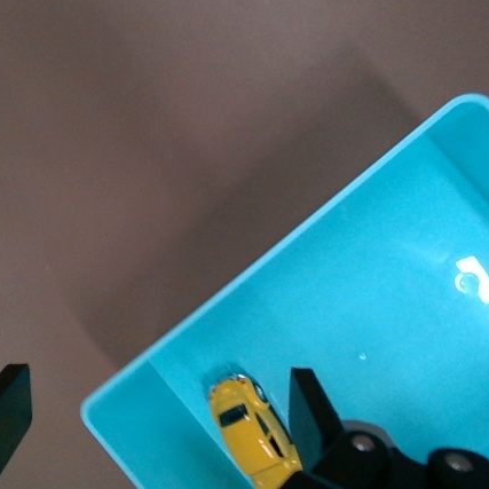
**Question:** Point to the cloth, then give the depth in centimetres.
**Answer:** not visible

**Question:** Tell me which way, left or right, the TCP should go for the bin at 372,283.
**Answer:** right

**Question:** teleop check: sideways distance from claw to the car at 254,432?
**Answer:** 6.1 cm right

